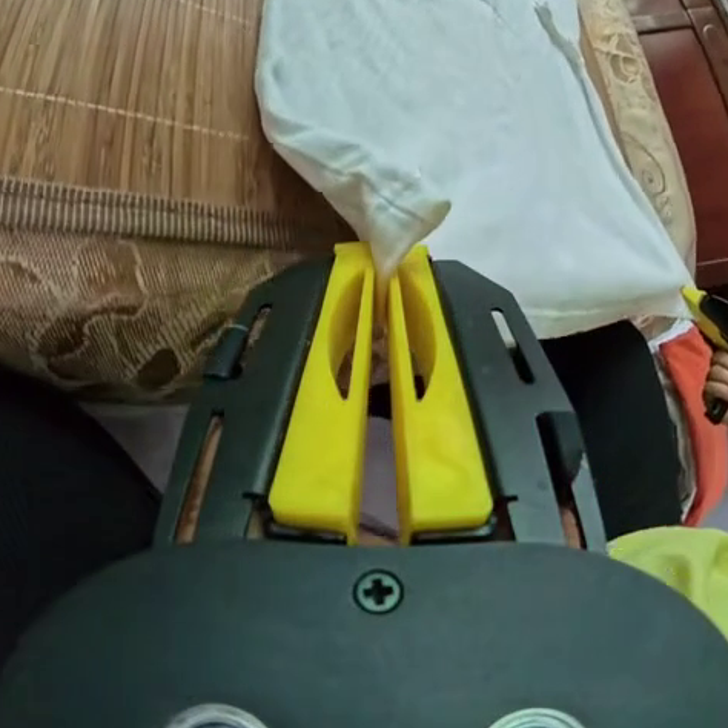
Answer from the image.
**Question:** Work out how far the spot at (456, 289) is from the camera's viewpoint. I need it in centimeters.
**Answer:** Roughly 10.2 cm from the viewpoint.

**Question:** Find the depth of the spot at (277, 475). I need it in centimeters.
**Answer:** I'd estimate 7.3 cm.

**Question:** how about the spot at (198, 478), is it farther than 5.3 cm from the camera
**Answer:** Yep.

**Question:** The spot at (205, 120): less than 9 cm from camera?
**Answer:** Nope.

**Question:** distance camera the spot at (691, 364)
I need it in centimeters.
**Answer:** The spot at (691, 364) sits about 80.1 cm away.

